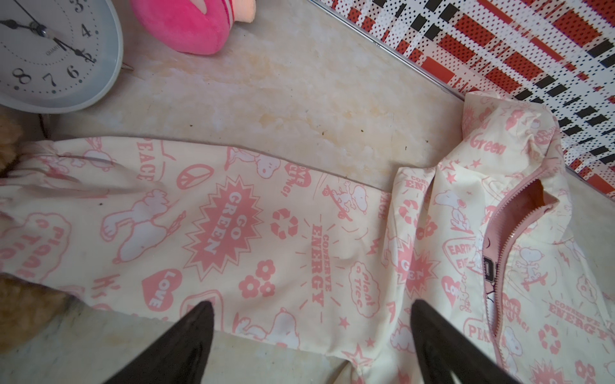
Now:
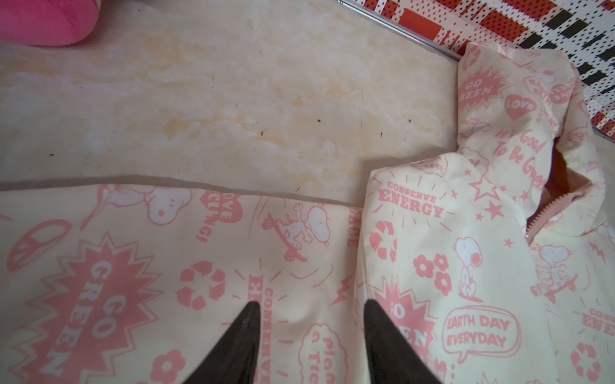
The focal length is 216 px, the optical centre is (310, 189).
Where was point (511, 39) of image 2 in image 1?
[508, 91]
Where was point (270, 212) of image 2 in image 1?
[328, 184]
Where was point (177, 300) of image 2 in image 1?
[271, 229]
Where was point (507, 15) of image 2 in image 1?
[506, 73]
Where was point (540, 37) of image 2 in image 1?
[531, 93]
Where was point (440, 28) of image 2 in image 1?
[453, 75]
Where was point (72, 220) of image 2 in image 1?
[213, 166]
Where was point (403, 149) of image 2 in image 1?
[421, 160]
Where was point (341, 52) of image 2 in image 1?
[379, 83]
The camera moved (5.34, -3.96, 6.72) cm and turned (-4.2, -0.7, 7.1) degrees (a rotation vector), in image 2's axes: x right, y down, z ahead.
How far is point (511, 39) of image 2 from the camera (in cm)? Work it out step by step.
Match in image 1: (508, 91)
Lens distortion: small, but non-square pixels can throw off triangulation
Estimated depth ≈ 34.2 cm
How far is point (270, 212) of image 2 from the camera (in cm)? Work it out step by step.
Match in image 1: (328, 184)
Lens distortion: small
With the camera's turn undone = (328, 184) rotated by (4.2, 0.7, -7.1) degrees = (329, 166)
Disparity in x = 329 - 270 = 59 px
Pixels from centre = 329 - 310 = 19 px
Depth = (focal length × move right - pixels from centre × move ahead) / disparity = (216 × 5.34 - 19 × 6.72) / 59 = (1153.44 - 127.68) / 59 = 1025.76 / 59 = 17.4 cm
